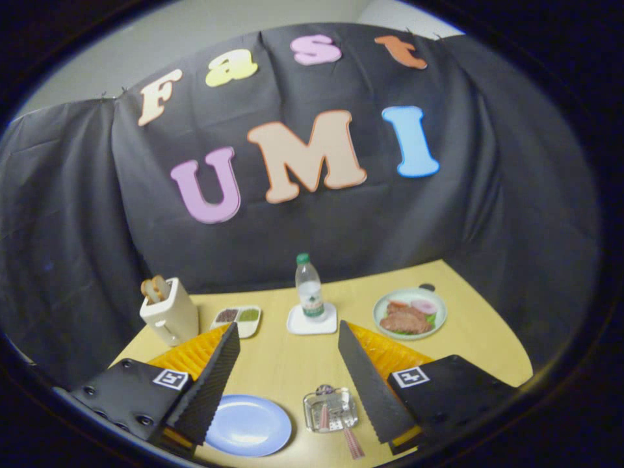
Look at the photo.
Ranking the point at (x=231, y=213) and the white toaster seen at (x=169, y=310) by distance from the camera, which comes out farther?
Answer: point at (x=231, y=213)
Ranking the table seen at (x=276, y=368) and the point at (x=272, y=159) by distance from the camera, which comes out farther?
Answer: point at (x=272, y=159)
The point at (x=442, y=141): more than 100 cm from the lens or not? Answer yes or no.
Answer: No
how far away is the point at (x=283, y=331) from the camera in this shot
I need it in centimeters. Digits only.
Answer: 52.2
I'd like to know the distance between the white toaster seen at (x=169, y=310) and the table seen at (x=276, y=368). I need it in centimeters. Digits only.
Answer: 32.6
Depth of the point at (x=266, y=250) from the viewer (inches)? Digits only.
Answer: 30.7
